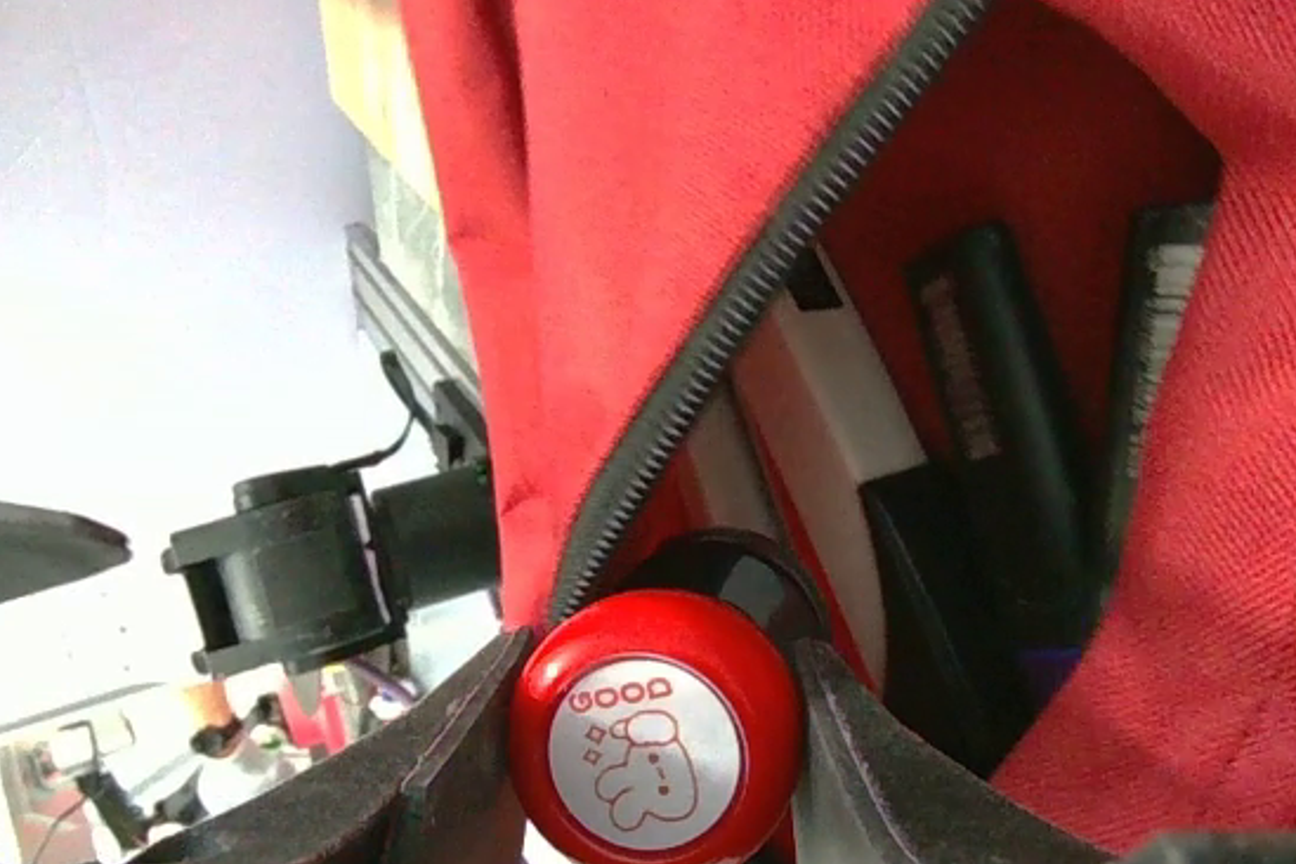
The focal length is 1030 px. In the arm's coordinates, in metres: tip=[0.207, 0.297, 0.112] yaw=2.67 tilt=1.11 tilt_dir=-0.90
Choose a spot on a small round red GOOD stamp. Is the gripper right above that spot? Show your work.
Small round red GOOD stamp: at (652, 732)
Going straight down, the gripper lands at: (1016, 545)
Error right in the picture: about 0.026 m (measured parallel to the ground, though from here the point appears left of the landing spot)
Error up in the picture: about 0.010 m (measured parallel to the ground, though from here the point appears below the landing spot)
Picture right, in the arm's axes = (cos(yaw), sin(yaw)) = (cos(2.67), sin(2.67)) = (-0.891, 0.454)
Picture up, in the arm's axes = (-sin(yaw), cos(yaw)) = (-0.454, -0.891)
Move = error right * picture right + error up * picture up = 0.026 * (-0.891, 0.454) + 0.010 * (-0.454, -0.891) = (-0.028, 0.003) m
Target = tip + move = (0.207, 0.297) + (-0.028, 0.003) = (0.179, 0.300) m
Distance to move = sqrt((-0.028)^2 + 0.003^2) = 0.028 m
Lined up (within 0.02 m)? 0.028 >= 0.02, so no
